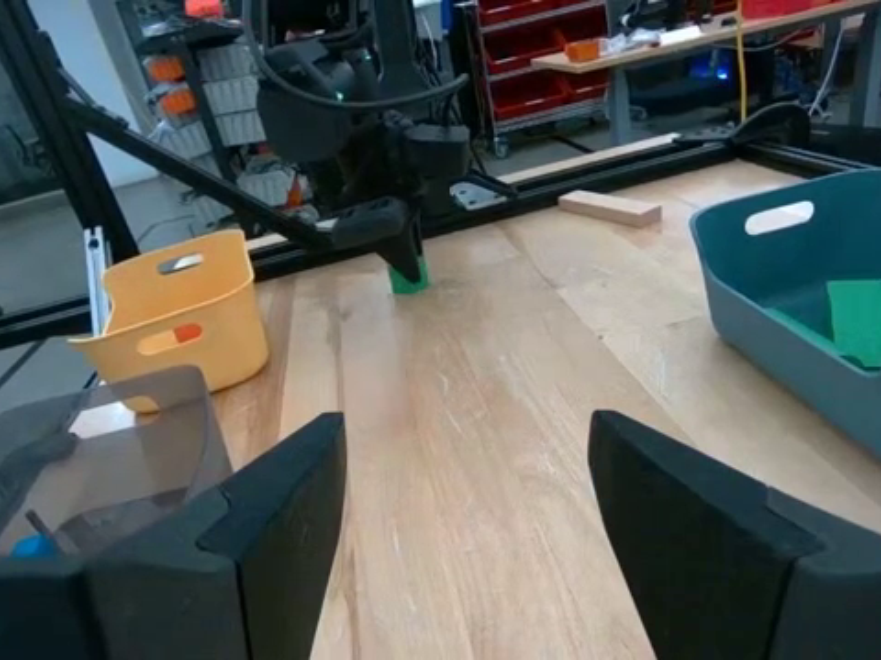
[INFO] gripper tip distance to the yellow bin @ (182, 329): 37.7 centimetres.
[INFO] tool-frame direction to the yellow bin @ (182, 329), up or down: Down.
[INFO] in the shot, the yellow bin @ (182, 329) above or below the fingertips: Above.
